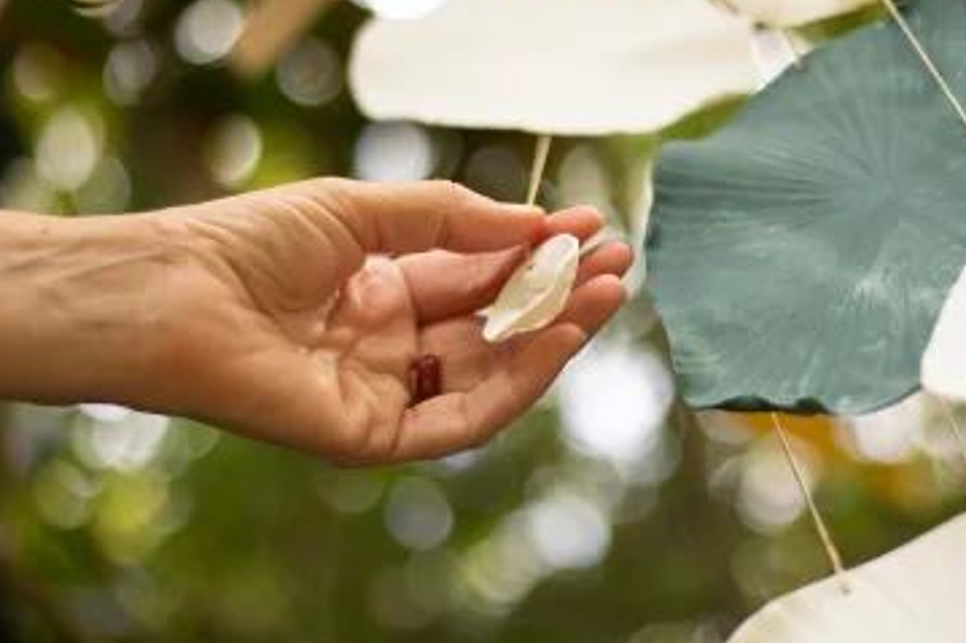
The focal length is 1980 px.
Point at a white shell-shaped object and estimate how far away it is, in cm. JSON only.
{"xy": [555, 55], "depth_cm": 68.6}
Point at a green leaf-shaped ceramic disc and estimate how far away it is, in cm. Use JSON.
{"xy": [865, 197], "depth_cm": 61.8}
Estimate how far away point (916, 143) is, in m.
0.63
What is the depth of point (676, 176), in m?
0.65
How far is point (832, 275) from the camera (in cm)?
59.9
